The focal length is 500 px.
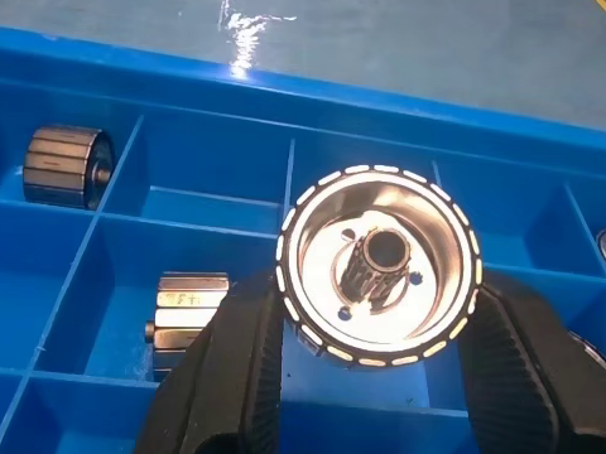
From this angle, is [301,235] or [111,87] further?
[111,87]

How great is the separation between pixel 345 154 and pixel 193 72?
5.9 centimetres

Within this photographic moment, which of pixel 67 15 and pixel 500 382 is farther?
pixel 67 15

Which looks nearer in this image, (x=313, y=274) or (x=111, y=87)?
(x=313, y=274)

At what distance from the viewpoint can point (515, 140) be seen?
0.177m

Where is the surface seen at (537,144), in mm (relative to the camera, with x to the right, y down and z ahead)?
(84, -30, 178)

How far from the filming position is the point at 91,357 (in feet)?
0.506

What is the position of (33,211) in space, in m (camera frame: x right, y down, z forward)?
(-0.078, -0.005, 0.146)

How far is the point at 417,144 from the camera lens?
178 mm

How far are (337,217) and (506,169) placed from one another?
0.380 ft

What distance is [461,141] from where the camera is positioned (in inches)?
6.96

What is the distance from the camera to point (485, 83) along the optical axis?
0.342 metres

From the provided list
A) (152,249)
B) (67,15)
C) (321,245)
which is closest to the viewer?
(321,245)

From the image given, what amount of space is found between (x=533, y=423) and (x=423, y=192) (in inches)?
1.68

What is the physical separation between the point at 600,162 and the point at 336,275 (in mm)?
145

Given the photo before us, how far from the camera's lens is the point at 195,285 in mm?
140

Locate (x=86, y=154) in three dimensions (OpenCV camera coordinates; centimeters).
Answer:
(-7.1, -2.4, 16.3)

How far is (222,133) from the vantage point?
0.580 ft

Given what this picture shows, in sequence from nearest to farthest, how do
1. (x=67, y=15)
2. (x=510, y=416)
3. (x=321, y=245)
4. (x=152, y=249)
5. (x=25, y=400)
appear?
(x=510, y=416) < (x=321, y=245) < (x=25, y=400) < (x=152, y=249) < (x=67, y=15)

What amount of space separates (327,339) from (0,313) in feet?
0.423

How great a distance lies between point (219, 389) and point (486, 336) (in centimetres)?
4.4

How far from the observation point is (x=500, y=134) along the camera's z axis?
0.575ft

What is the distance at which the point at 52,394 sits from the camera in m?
0.120
